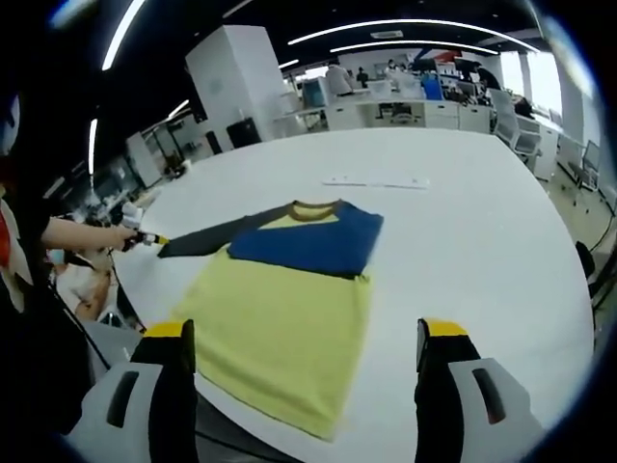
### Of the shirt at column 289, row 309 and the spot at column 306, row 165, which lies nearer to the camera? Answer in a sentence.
The nearer one is the shirt at column 289, row 309.

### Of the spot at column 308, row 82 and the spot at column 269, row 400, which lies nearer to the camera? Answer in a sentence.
The nearer one is the spot at column 269, row 400.

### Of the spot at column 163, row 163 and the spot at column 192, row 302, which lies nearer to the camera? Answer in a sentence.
The nearer one is the spot at column 192, row 302.

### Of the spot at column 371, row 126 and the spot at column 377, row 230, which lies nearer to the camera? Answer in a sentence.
The nearer one is the spot at column 377, row 230.

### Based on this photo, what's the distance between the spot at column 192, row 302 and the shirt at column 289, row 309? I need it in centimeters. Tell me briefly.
About 21.5 cm, straight-line.

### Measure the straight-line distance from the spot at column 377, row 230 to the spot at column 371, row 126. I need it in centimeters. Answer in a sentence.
I get 281.1 cm.

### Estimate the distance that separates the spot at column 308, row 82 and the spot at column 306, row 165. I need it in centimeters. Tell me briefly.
roughly 194.7 cm

